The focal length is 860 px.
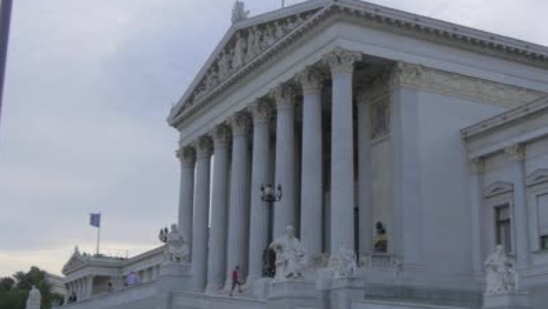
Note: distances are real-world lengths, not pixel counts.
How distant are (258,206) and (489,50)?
1554 centimetres

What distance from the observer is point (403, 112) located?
42949mm

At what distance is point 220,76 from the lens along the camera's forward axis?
5707 centimetres

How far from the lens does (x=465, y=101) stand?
147ft

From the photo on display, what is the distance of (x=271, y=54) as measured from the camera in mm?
48537

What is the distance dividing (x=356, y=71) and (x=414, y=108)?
428 cm

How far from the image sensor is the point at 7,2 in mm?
14933

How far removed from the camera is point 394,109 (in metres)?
43.6

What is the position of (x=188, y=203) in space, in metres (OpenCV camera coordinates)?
(-6.15, 3.53, 62.08)

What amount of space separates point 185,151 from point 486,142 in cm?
2648

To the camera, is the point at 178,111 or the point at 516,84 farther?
the point at 178,111

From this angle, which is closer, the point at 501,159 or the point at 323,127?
the point at 501,159

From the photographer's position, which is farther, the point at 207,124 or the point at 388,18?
the point at 207,124

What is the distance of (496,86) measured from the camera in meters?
45.4

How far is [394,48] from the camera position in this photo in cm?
4321

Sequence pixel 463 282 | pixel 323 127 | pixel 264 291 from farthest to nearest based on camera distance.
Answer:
pixel 323 127, pixel 463 282, pixel 264 291

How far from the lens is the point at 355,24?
42631 mm

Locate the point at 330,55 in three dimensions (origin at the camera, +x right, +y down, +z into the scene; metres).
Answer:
(2.80, -4.89, 42.46)

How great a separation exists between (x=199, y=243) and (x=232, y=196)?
7.64 meters

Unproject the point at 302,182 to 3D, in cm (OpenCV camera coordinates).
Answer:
(149, 145, 4394)

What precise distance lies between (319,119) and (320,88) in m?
1.69

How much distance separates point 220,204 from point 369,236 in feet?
51.4

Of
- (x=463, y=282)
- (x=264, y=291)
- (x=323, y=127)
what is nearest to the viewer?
(x=264, y=291)
